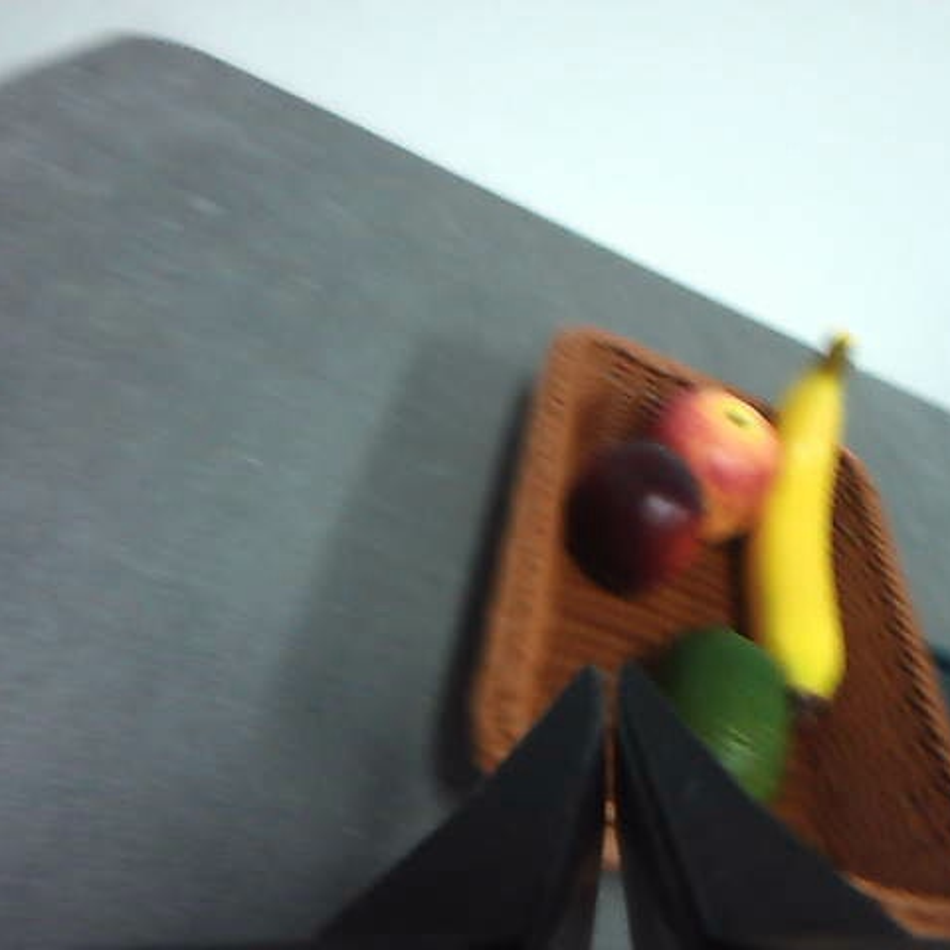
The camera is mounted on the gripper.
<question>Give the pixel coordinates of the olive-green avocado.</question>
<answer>[731, 703]</answer>
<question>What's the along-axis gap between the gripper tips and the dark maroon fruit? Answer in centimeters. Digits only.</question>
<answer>24.1</answer>
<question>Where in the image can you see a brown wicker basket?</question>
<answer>[893, 790]</answer>
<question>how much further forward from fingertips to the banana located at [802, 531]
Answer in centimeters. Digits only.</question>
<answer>29.1</answer>
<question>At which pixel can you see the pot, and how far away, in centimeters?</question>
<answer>no pot in view</answer>
